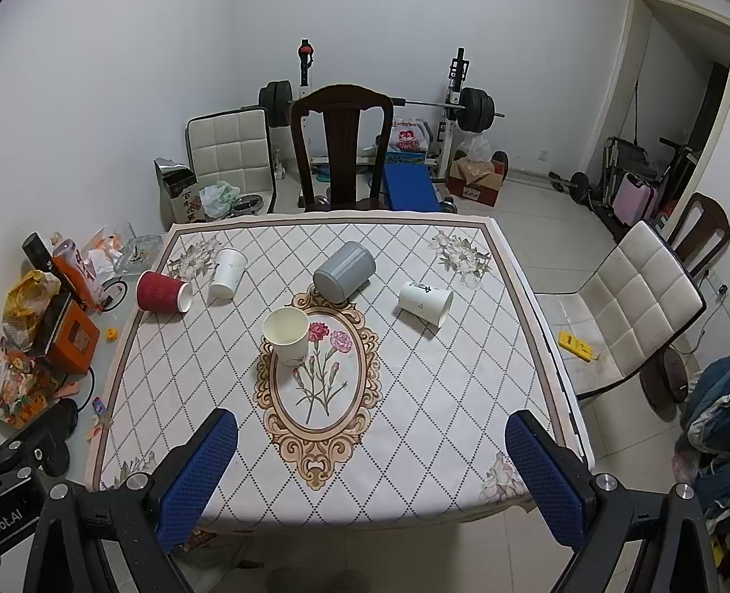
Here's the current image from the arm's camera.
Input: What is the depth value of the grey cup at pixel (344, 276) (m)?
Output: 0.594
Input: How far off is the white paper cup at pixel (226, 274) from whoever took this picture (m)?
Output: 0.613
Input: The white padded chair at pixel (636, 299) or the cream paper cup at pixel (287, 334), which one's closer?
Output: cream paper cup
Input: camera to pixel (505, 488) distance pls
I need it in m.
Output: 0.405
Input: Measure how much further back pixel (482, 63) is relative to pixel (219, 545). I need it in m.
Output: 1.287
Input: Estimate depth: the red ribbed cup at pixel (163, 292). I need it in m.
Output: 0.563
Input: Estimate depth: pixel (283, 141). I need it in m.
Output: 2.212
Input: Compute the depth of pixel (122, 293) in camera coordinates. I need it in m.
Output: 0.649
